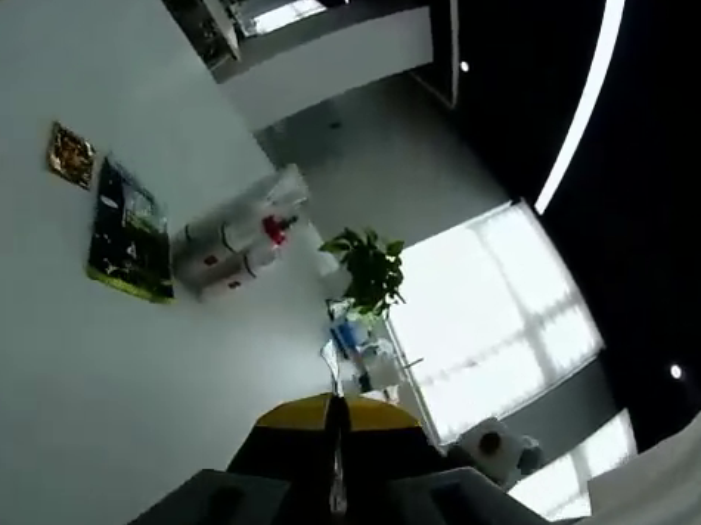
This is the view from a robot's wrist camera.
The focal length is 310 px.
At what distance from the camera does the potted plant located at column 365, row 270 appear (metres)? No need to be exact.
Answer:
1.2
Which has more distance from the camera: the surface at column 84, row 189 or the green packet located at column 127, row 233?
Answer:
green packet located at column 127, row 233
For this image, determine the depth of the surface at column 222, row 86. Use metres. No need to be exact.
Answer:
2.1
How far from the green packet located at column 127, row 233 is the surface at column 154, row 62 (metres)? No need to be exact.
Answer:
0.4
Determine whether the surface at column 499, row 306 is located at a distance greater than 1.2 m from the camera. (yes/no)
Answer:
yes
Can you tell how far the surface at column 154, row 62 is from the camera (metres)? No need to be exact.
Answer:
0.4
